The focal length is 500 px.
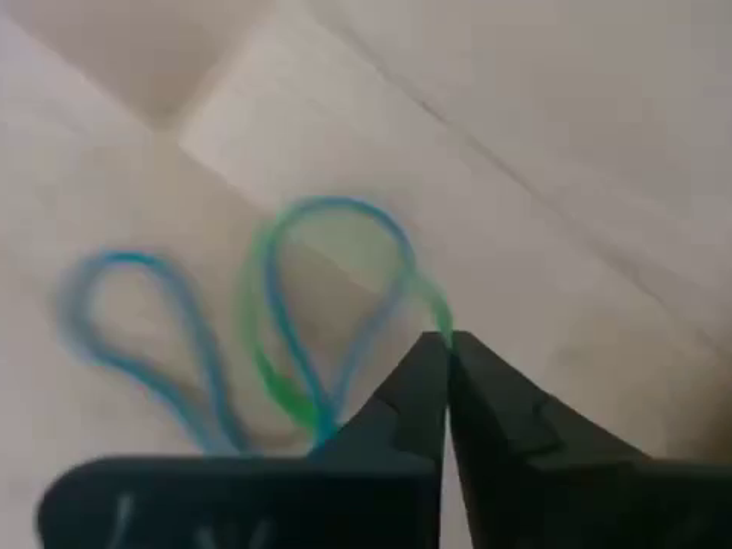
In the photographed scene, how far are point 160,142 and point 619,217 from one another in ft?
0.39

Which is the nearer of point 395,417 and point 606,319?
point 395,417

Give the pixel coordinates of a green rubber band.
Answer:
(272, 374)

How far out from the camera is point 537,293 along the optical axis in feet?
0.43

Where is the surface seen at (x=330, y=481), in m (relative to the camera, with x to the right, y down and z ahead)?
(-0.002, 0.014, 0.034)

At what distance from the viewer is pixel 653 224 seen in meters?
0.13

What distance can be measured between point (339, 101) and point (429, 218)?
0.04 meters

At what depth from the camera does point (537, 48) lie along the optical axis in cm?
12.2

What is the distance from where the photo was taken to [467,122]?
0.408 feet

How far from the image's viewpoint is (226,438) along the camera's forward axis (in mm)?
135

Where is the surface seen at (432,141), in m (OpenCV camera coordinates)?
(0.017, -0.034, 0.125)

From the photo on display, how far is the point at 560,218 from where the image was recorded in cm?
12.9

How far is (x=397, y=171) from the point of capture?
0.13m

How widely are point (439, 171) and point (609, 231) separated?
0.161 feet

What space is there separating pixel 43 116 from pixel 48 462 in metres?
0.09

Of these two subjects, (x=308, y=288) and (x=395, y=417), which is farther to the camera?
(x=308, y=288)

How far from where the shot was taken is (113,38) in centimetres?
11.9
